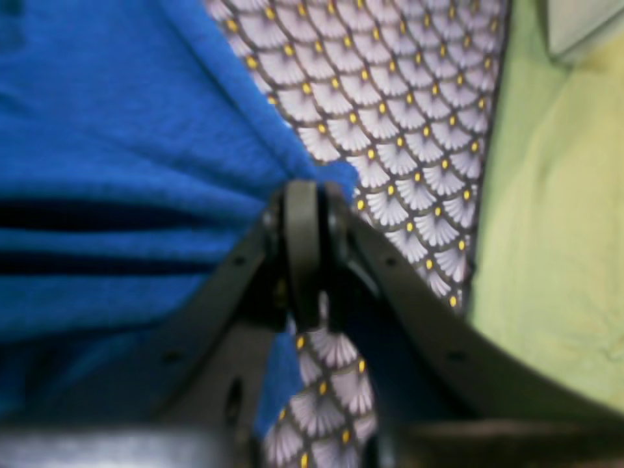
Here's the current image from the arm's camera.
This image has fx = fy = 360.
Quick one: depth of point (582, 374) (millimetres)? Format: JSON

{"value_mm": 256}

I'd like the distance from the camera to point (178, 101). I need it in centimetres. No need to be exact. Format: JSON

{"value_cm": 19}

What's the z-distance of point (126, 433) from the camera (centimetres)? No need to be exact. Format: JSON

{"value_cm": 4}

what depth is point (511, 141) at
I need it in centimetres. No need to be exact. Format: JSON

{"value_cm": 28}

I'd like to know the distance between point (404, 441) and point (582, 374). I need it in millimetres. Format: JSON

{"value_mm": 299}

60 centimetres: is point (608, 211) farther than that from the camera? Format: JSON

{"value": false}

